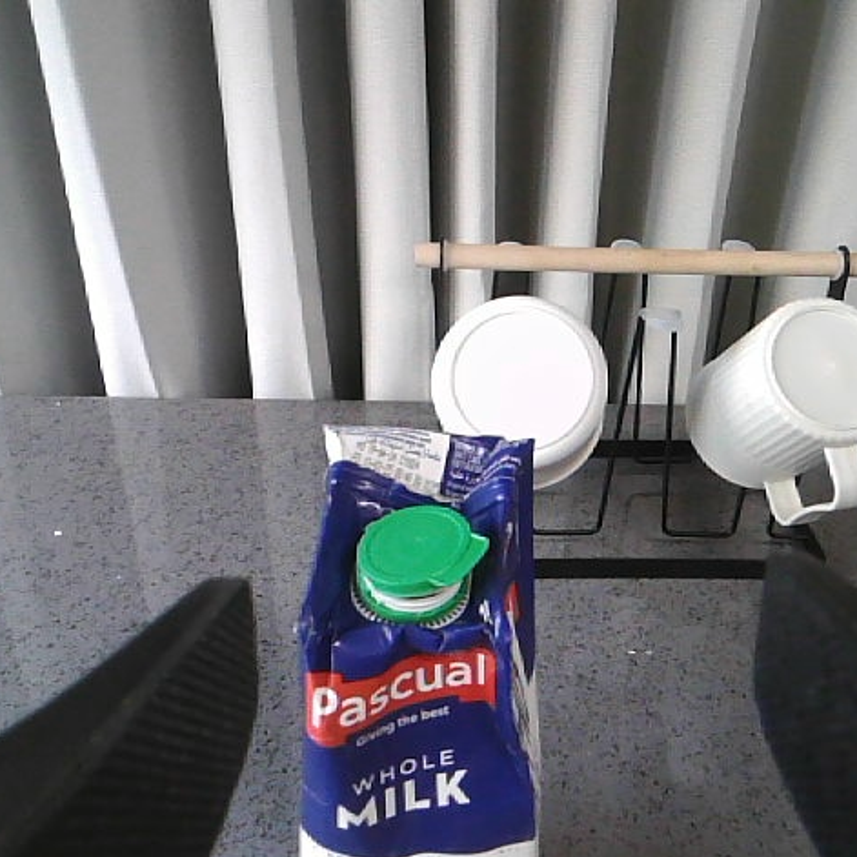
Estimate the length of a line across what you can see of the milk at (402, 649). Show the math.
Physical size ≈ 6.1 cm
Opposite edges: (301, 649), (535, 649)
Size in the image = 535 - 301 = 234 px
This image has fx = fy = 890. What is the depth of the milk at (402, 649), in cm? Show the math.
Distance = focal length * physical size / size in the image = 890 * 6.1 / 234 = 23.2 cm
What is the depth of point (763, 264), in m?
0.49
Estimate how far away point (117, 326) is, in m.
0.63
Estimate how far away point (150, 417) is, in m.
0.64
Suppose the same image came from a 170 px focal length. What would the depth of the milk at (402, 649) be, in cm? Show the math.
Distance = focal length * physical size / size in the image = 170 * 6.1 / 234 = 4.4 cm
